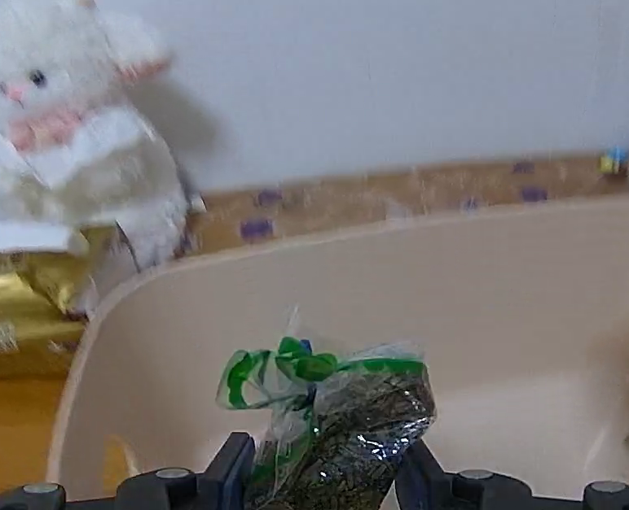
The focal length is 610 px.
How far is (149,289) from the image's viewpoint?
241 millimetres

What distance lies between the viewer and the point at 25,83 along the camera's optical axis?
0.38 meters

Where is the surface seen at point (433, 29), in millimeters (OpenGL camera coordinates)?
(102, 197, -496)

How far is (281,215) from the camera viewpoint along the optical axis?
506 millimetres

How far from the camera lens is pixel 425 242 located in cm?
25.9

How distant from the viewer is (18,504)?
0.08 meters

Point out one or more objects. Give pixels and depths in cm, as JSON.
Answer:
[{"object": "white plush toy", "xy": [80, 113], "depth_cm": 39.4}, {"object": "beige plastic tub", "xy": [530, 276], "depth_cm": 27.4}]

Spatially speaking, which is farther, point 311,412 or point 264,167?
point 264,167

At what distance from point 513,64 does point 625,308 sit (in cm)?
30.9

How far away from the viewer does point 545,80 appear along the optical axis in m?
0.53

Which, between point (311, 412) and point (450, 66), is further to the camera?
point (450, 66)

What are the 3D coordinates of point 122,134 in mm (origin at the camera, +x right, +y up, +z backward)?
(-130, 83, -396)

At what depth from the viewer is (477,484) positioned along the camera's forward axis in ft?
0.32

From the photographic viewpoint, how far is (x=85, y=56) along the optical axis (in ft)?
1.26

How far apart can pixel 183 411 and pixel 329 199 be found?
286mm

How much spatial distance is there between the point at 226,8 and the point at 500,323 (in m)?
0.34

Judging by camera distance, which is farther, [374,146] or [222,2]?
[374,146]

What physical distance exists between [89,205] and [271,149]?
7.48 inches
